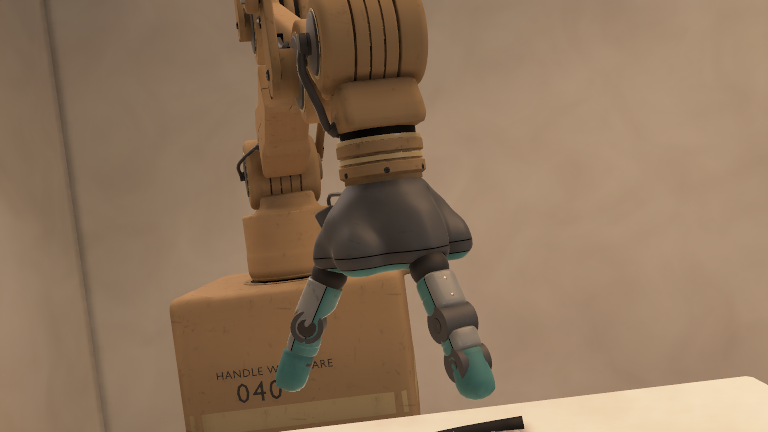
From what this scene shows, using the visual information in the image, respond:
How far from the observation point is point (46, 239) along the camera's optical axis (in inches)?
108.98

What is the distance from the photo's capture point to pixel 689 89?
9.623ft

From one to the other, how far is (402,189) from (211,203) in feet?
8.70

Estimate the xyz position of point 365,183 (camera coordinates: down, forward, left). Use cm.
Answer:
(-2.1, 46.8, 1.2)

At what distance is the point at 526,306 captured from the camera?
9.783 feet

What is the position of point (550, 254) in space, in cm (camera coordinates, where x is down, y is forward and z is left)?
(16.1, 297.2, -69.5)

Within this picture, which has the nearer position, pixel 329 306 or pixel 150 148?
pixel 329 306

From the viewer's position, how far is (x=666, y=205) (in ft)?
9.68

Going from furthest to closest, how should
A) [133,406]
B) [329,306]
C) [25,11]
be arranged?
[133,406] → [25,11] → [329,306]

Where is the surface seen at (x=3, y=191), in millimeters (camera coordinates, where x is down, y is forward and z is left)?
(-86, 2514, 1343)

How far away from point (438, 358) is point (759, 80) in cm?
175.1

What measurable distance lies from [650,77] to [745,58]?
39.2 centimetres

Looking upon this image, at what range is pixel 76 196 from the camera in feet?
9.91

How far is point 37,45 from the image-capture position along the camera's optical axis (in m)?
2.90

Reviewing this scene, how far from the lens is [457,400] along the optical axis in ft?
9.85

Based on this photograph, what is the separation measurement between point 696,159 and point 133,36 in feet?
7.88

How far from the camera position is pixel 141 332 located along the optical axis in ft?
9.95

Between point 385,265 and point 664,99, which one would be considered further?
point 664,99

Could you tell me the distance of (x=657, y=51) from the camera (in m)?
2.93

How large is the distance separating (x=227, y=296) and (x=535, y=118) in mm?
2129

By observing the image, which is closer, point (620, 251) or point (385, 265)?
point (385, 265)

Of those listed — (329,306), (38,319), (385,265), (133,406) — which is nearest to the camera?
(385,265)

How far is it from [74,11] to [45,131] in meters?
0.54
